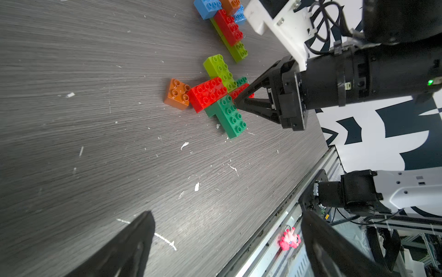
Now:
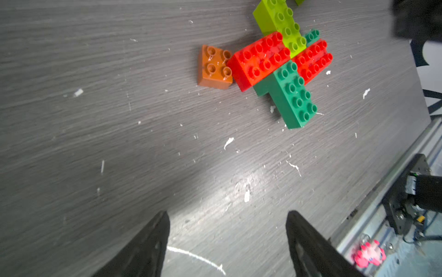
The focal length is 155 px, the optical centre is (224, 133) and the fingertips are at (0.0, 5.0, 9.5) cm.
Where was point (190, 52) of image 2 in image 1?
[160, 80]
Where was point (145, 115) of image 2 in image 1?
[121, 118]
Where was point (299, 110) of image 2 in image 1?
[234, 125]
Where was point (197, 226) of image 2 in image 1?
[155, 206]
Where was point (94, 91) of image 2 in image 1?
[83, 95]
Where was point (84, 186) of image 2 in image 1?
[63, 164]
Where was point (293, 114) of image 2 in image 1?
[231, 127]
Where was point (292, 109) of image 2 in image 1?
[230, 124]
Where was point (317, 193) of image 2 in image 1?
[251, 190]
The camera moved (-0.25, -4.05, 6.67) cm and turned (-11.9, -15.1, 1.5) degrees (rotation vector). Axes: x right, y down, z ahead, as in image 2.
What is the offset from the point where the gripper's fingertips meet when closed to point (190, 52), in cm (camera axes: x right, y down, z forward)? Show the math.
In image 1: (160, 80)
Lens distortion: small
Without the rotation = (160, 80) rotated by (11.9, 15.1, -1.5) degrees = (199, 48)
Disparity in x = 199 - 190 = 9 px, too small to triangulate
Depth: about 16.1 cm
Right of the camera: about -3.6 cm
Down from the camera: about -7.9 cm
Offset = (right, down, depth) - fingertips = (-3.6, -7.9, 16.1) - (0.0, 5.0, 9.5) = (-3.6, -12.9, 6.6) cm
Would closing now pinch that exact spot? no
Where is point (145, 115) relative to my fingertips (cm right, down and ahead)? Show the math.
In image 1: (121, 118)
Lens distortion: small
Without the rotation = (121, 118) rotated by (11.9, 15.1, -1.5) degrees = (169, 90)
Disparity in y = 90 - 115 = -25 px
Pixels from centre = 90 - 133 = -43 px
Depth = (focal length * move down - pixels from centre * move ahead) / disparity = (155 * (-4.05) - (-43) * 6.67) / (-25) = (-627.75 - (-286.81)) / (-25) = -340.94 / (-25) = 13.6 cm
Right of the camera: about -7.0 cm
Down from the camera: about -1.4 cm
Offset = (right, down, depth) - fingertips = (-7.0, -1.4, 13.6) - (0.0, 5.0, 9.5) = (-7.0, -6.4, 4.1) cm
Would closing now pinch that exact spot? no
